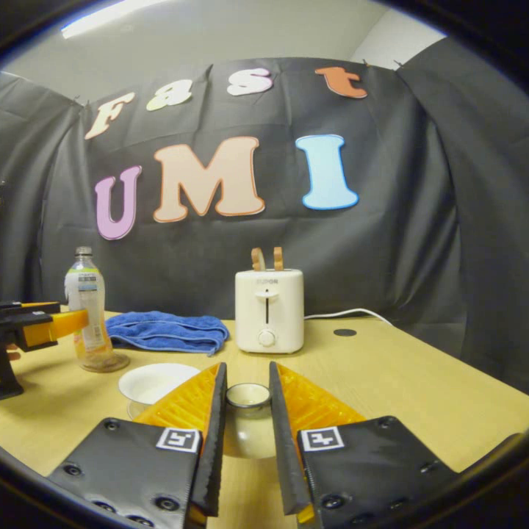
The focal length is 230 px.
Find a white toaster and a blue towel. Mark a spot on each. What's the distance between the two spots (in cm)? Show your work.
White toaster: at (267, 289), depth ≈ 42.2 cm
Blue towel: at (156, 331), depth ≈ 46.8 cm
Difference in the image plane ≈ 26.1 cm
Depth difference = 46.8 - 42.2 = 4.6 cm
Total distance = √(difference in the image plane² + depth difference²) = √(26.1² + 4.6²) = 26.5 cm
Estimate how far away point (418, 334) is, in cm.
59.8
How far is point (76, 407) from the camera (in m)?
0.185
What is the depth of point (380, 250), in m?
0.640
